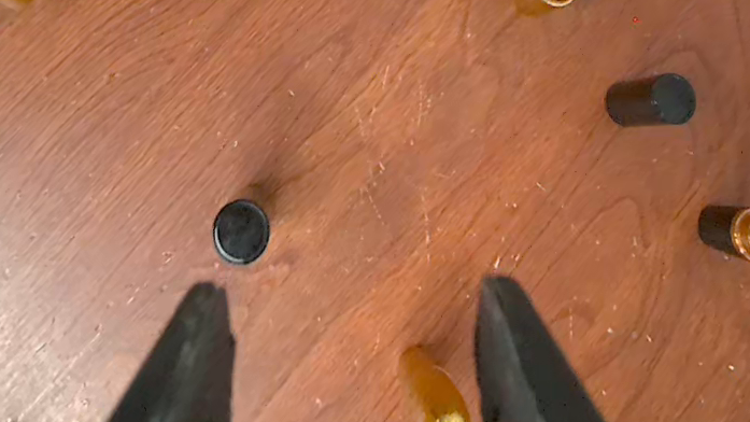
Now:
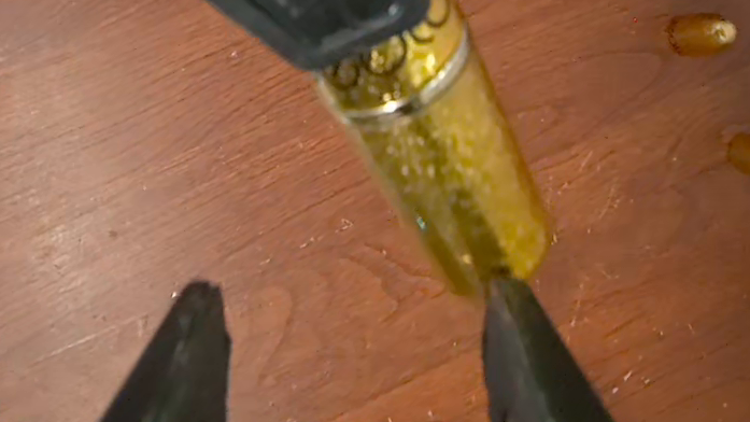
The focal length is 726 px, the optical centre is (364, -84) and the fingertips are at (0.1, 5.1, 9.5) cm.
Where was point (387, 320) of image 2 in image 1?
[243, 330]
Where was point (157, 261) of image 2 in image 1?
out of view
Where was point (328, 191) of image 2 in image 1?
[139, 232]
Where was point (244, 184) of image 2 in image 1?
[48, 268]
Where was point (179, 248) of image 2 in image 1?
out of view
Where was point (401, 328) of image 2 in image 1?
[260, 331]
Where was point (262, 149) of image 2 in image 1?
[54, 224]
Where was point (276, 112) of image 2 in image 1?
[57, 180]
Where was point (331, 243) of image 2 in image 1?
[159, 283]
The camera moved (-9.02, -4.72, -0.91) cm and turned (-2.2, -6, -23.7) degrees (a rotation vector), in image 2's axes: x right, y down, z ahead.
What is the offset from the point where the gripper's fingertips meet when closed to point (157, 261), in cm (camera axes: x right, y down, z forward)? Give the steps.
Same point in image 1: out of view, so can't triangulate
Depth by eye ≈ 32.9 cm
Right of the camera ≈ -9.4 cm
Down from the camera ≈ 14.6 cm
Offset = (right, down, depth) - fingertips = (-9.4, 14.6, 32.9) - (0.1, 5.1, 9.5) = (-9.5, 9.5, 23.4) cm
Would closing now pinch that exact spot? no
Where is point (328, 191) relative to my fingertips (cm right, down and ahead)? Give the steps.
Same point in image 1: (139, 232)
Lens distortion: small
With the camera's turn undone = (139, 232) rotated by (2.2, 6, 23.7) degrees = (124, 94)
Shift in x = 124 - 328 = -204 px
Pixels from centre = 124 - 364 = -240 px
Depth = (focal length · move right - pixels from centre · move ahead) / shift = (726 · (-9.02) - (-240) · (-0.91)) / (-204) = (-6548.52 - 218.4) / (-204) = -6766.92 / (-204) = 33.2 cm
Right of the camera ≈ -1.6 cm
Down from the camera ≈ 11.7 cm
Offset = (right, down, depth) - fingertips = (-1.6, 11.7, 33.2) - (0.1, 5.1, 9.5) = (-1.7, 6.6, 23.7) cm
Would closing now pinch that exact spot? no
